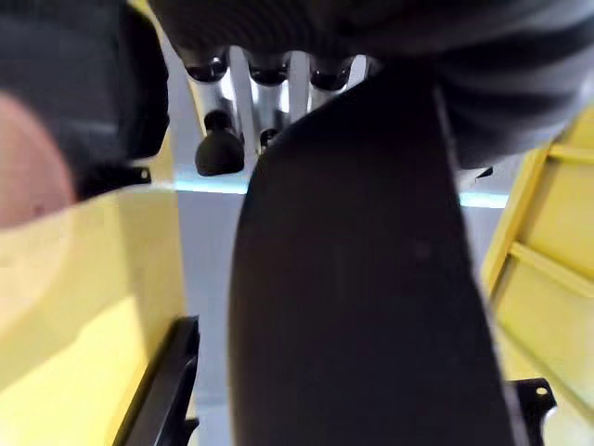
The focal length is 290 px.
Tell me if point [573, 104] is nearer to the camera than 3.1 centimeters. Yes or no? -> no
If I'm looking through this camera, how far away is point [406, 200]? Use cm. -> 4.9 centimeters
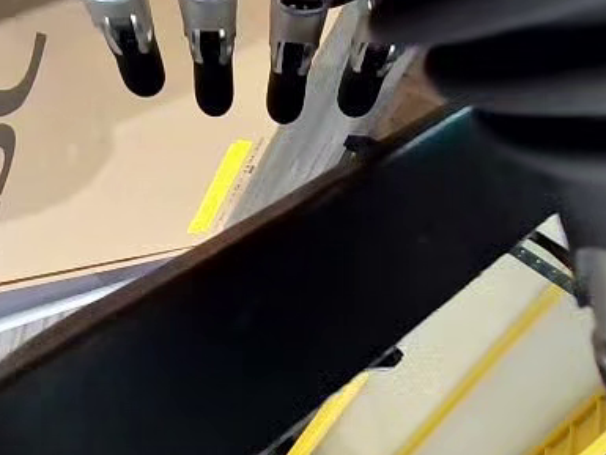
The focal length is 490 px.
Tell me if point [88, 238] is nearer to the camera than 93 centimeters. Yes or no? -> yes
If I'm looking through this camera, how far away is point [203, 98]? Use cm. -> 16.3 centimeters
